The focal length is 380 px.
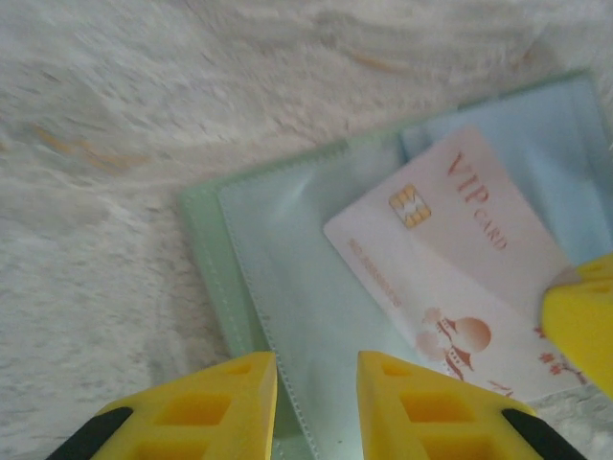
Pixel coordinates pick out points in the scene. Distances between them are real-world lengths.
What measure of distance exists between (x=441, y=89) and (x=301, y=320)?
0.096m

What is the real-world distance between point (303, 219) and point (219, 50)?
6.1 centimetres

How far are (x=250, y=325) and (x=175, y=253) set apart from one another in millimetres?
32

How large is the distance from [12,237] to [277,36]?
102mm

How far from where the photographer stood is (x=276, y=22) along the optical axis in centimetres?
12.6

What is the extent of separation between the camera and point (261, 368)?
79 millimetres

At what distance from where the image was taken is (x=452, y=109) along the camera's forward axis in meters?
0.137

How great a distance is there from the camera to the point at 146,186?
115 mm

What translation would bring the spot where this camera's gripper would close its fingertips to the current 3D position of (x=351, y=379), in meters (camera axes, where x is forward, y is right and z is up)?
(0.028, 0.012, -0.013)

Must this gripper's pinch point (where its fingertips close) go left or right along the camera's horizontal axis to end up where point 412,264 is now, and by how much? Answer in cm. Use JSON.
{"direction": "right", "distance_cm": 3.0}

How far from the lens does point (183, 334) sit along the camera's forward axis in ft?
0.379

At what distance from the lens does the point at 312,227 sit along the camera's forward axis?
0.399 feet

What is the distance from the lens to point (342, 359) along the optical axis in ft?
0.394

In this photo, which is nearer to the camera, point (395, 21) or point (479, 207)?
point (479, 207)

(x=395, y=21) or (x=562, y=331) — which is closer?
(x=562, y=331)

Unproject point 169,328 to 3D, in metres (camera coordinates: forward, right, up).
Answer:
(0.115, -0.044, -0.030)

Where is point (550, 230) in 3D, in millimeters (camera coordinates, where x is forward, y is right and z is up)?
(133, 85, 0)

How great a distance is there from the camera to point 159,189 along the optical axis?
11.6cm

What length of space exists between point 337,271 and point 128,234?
66 millimetres

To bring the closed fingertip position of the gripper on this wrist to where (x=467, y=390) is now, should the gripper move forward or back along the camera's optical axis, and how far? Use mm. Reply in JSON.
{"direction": "back", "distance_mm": 24}

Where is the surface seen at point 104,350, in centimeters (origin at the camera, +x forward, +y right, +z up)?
(11.1, -6.1, -3.6)

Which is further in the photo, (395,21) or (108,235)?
(395,21)

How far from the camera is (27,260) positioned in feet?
0.353

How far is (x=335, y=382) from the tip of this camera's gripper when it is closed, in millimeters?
30

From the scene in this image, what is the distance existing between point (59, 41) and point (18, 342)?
0.293 ft
